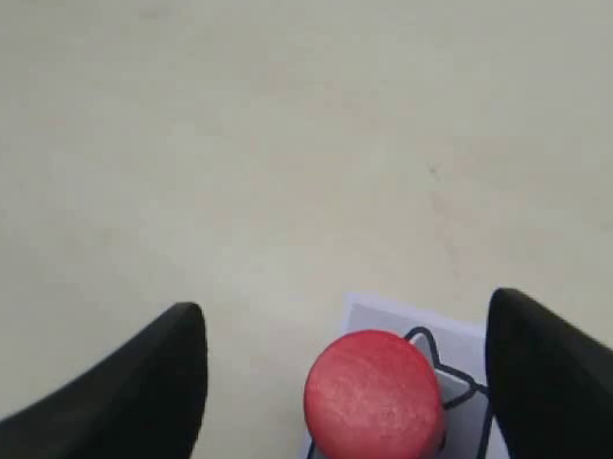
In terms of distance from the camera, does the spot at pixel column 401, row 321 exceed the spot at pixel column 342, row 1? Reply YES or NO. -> NO
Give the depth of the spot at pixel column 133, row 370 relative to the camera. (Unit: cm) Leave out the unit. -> 8.8
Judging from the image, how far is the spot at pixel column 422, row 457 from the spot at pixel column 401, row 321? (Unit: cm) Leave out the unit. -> 6.9
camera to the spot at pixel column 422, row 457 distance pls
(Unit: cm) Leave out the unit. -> 13.7
